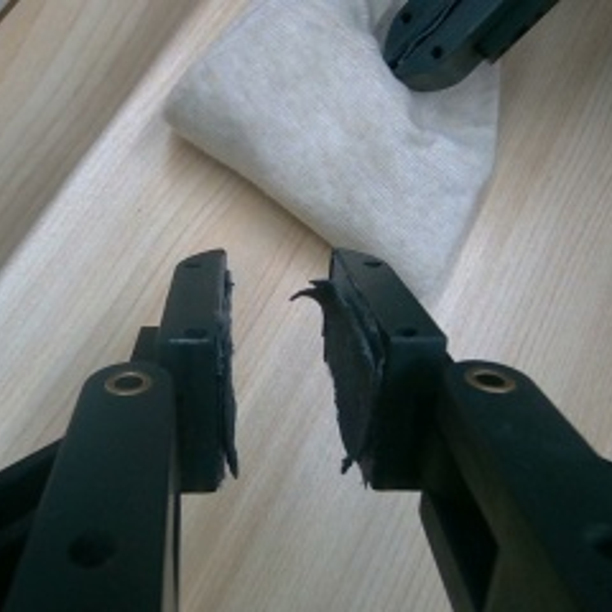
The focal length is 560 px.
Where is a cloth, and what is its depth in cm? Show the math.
Pixel: (365, 151)
Endpoints: (228, 31), (476, 198)
Apparent size = √((476 − 228)² + (198 − 31)²) = 299 px
Actual size ≈ 8.1 cm
Distance = focal length × actual size ÷ apparent size = 560 × 8.1 ÷ 299 = 15.2 cm
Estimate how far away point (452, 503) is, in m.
0.073
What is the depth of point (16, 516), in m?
0.066
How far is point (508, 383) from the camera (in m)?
0.072
